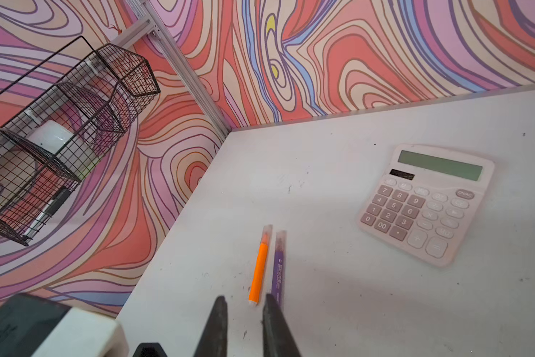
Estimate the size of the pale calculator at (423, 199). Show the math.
True span ~ 15.0 cm
Endpoints: (400, 248), (448, 149)
Span in the image = sqrt((448 - 400)**2 + (248 - 149)**2) = 110 px
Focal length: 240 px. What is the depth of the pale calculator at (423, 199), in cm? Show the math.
Depth = focal length * true span / span in the image = 240 * 15.0 / 110 = 32.7 cm
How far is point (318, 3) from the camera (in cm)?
47.1
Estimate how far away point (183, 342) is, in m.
0.41
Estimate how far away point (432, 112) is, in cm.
44.9
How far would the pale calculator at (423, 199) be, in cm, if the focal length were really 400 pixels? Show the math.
Depth = focal length * true span / span in the image = 400 * 15.0 / 110 = 54.5 cm
